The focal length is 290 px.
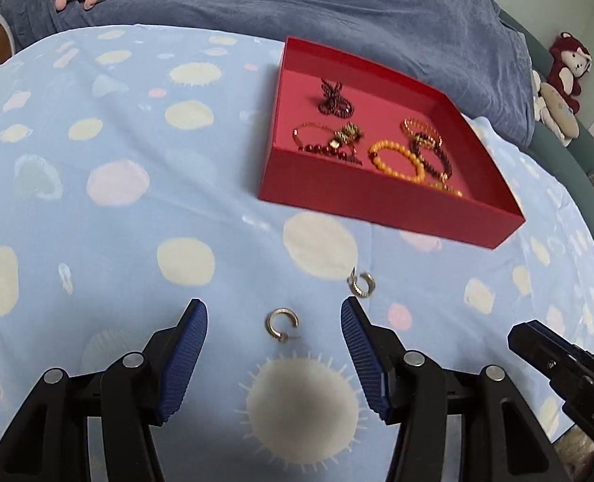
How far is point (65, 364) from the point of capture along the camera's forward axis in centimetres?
10.1

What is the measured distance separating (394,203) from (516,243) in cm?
20.0

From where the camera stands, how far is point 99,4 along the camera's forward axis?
53.5 centimetres

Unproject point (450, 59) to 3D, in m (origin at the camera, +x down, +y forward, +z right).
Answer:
(-0.735, 0.917, 0.660)

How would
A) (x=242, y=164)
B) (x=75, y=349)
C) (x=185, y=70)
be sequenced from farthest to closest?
(x=185, y=70) > (x=242, y=164) > (x=75, y=349)

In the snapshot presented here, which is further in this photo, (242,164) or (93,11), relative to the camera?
(93,11)

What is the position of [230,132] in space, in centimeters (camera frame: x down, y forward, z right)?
(-9.2, 23.1, -5.6)

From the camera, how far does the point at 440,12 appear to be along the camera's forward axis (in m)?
0.91

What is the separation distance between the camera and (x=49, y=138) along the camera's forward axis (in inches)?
6.74

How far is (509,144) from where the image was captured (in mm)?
478

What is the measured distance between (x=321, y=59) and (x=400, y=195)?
237 millimetres

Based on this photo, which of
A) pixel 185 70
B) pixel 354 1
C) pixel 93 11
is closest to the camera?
pixel 185 70

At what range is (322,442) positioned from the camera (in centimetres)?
12.1

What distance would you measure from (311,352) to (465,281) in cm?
14.7

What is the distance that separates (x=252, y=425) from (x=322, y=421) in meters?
0.04

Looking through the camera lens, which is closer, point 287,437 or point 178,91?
point 287,437

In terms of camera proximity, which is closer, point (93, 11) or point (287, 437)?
point (287, 437)

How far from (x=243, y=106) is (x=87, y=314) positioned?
22.8 centimetres

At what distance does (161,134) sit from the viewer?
0.21m

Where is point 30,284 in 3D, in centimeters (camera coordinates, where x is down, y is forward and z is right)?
(2.8, 11.3, -15.1)

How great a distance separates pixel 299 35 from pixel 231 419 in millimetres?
904

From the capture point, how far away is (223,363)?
13.2cm

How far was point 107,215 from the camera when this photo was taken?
0.505 feet
